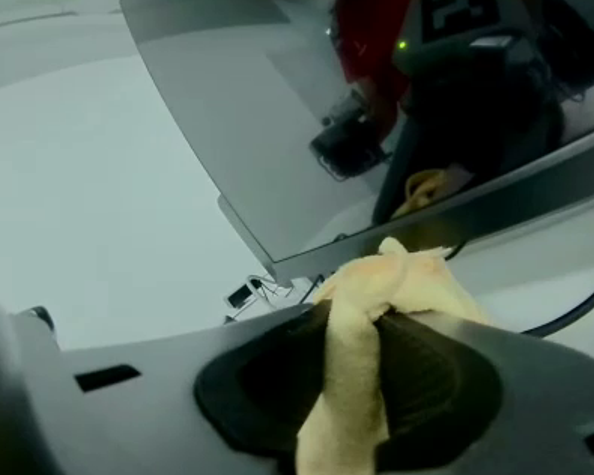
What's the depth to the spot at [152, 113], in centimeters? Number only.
124.8
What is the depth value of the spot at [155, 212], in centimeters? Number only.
107.5
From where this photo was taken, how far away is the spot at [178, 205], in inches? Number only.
44.3
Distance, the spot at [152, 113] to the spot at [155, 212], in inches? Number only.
27.9
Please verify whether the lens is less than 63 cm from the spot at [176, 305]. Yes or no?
no
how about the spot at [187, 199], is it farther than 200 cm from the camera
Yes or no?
no
